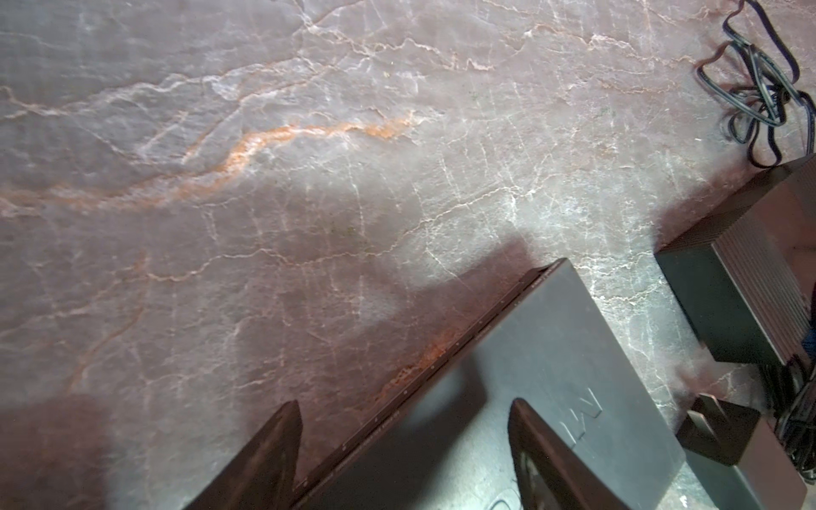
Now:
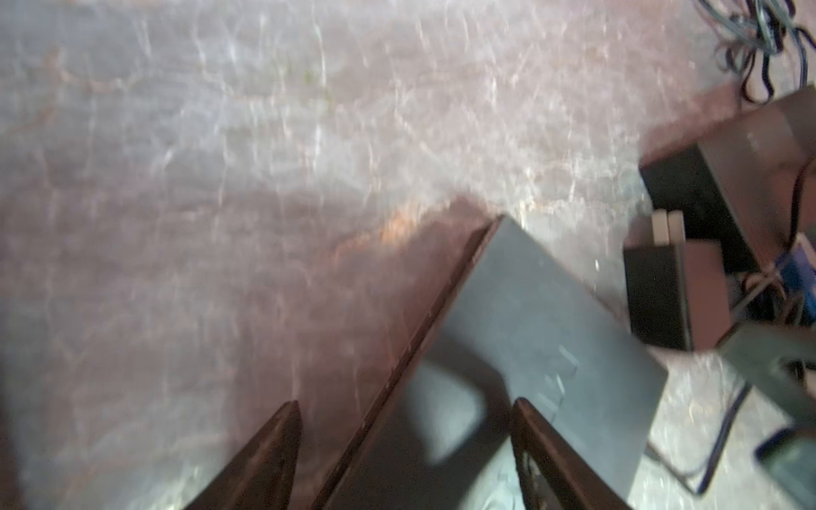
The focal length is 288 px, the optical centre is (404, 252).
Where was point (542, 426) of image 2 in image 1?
on the gripper
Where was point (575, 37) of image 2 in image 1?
[585, 139]
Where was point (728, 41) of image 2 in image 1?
[732, 110]
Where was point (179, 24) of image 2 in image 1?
[240, 207]
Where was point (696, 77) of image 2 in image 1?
[703, 151]
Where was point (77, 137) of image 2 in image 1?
[164, 329]
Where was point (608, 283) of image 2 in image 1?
hidden
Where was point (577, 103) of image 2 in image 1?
[591, 202]
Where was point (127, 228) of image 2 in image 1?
[208, 403]
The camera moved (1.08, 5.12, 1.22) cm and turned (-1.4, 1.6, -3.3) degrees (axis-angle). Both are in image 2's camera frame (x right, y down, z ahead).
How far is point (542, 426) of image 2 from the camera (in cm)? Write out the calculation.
In image 1: it moves with the camera, so can't triangulate
Depth ≈ 7.8 cm
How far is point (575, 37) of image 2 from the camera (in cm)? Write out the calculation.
In image 1: (585, 139)
Lens distortion: small, but non-square pixels can throw off triangulation
Depth ≈ 16.0 cm
